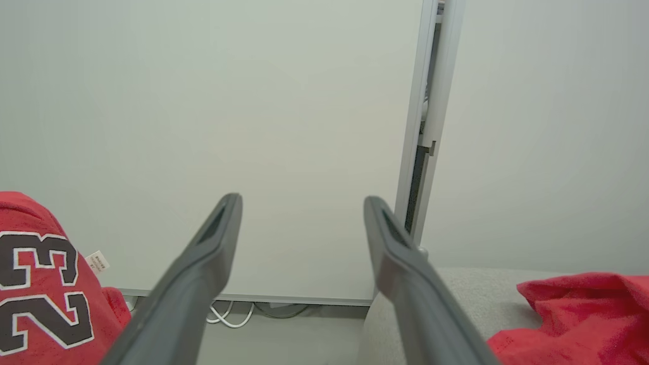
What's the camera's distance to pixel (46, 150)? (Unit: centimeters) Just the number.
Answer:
65.4
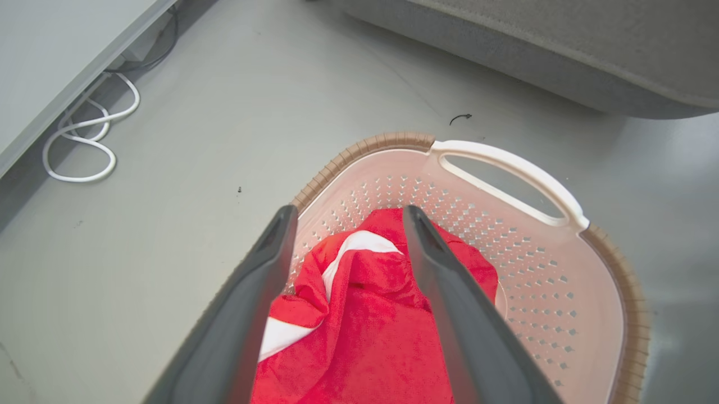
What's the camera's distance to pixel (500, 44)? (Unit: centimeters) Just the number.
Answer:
30.9
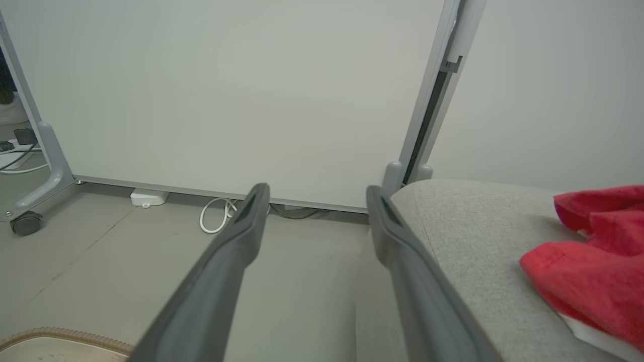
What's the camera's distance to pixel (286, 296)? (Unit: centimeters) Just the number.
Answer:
54.8
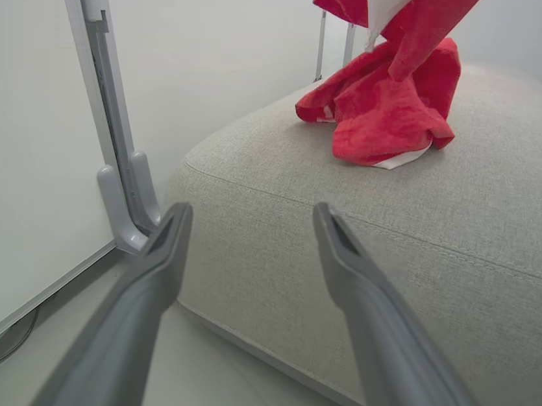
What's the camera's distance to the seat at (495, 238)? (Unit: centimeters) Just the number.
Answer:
26.3
